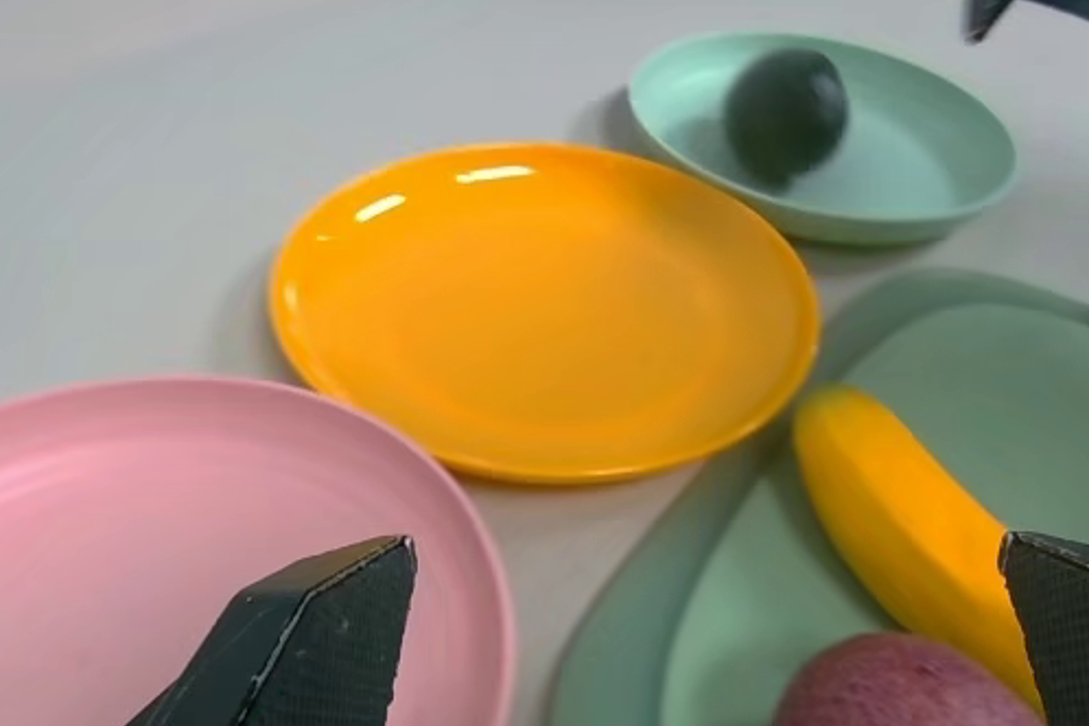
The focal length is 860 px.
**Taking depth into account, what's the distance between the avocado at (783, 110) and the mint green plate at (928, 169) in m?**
0.097

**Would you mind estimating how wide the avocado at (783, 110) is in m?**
0.057

